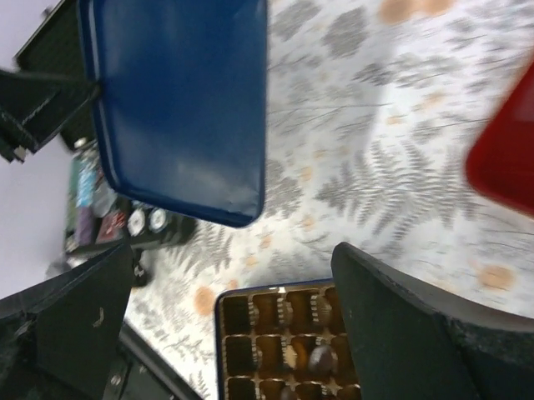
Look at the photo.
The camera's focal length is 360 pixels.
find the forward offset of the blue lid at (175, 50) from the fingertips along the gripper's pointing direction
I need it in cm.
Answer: In the pointing direction, the distance still to close between the jaws and the blue lid at (175, 50) is 18 centimeters.
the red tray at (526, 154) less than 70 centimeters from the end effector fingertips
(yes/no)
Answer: yes
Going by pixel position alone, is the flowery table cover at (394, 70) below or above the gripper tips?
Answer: The flowery table cover at (394, 70) appears above the gripper tips in the image.
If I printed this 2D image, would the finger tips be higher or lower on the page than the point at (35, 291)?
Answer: In the 2D image, the finger tips appear higher than the point at (35, 291).
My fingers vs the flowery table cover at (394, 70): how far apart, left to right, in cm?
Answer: The side offset from the fingertips to the flowery table cover at (394, 70) works out to 17 centimeters to the right.
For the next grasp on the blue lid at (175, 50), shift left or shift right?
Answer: The side of the gripper that the blue lid at (175, 50) is on is the left.
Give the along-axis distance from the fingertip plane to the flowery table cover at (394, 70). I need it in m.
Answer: Projected onto the approach axis, the distance from the fingertips to the flowery table cover at (394, 70) comes to 0.27 meters.
